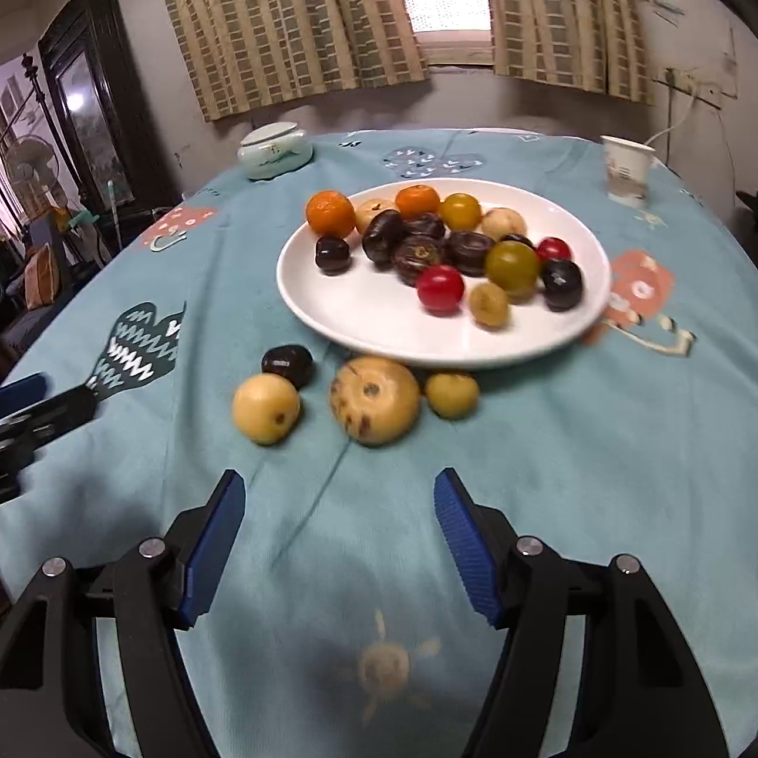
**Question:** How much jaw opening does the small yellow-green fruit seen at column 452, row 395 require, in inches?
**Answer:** 1.1 inches

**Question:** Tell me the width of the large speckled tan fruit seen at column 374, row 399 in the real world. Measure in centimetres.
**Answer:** 4.6 centimetres

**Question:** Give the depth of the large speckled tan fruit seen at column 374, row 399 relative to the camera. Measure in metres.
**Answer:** 0.176 metres

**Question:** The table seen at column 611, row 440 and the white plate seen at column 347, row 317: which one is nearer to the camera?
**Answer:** the table

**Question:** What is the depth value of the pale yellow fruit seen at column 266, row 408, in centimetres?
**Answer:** 19.0 centimetres

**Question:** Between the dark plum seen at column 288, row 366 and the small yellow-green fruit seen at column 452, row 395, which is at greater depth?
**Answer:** the dark plum

